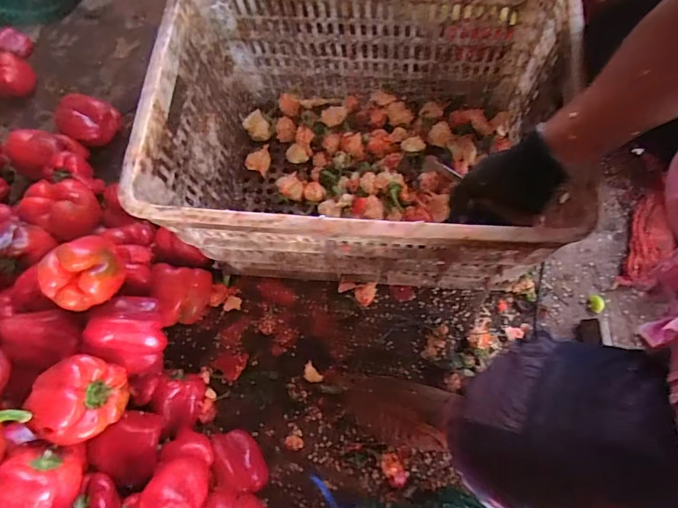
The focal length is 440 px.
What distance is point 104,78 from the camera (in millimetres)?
874

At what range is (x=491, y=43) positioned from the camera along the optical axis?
2.045 feet

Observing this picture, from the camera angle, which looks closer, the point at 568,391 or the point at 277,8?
the point at 568,391

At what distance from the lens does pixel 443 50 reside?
65.0cm

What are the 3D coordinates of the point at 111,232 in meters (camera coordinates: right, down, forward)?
(-0.353, -0.035, 0.714)

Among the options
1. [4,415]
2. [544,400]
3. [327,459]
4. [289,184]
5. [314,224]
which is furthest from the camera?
[289,184]

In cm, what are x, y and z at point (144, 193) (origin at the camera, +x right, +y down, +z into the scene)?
(-22.3, -7.1, 52.3)

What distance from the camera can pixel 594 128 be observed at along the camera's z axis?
0.367 meters

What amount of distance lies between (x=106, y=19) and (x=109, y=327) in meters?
0.702

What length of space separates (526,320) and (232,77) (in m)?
0.639

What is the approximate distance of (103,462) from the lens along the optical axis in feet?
1.942

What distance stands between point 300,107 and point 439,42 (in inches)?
10.84

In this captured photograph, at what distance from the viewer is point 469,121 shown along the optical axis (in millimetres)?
722

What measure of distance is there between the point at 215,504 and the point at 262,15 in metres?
0.659

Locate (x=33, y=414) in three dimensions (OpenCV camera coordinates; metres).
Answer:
(-0.345, 0.182, 0.533)

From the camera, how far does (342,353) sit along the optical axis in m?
0.700

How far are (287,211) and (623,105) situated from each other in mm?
543

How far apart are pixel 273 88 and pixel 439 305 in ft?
1.587

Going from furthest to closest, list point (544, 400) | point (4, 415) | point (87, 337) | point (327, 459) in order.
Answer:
point (327, 459), point (87, 337), point (4, 415), point (544, 400)

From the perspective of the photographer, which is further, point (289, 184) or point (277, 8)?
point (289, 184)

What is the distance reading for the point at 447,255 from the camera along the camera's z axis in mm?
544

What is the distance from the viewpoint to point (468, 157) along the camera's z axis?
2.343 feet

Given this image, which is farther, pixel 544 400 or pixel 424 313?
pixel 424 313
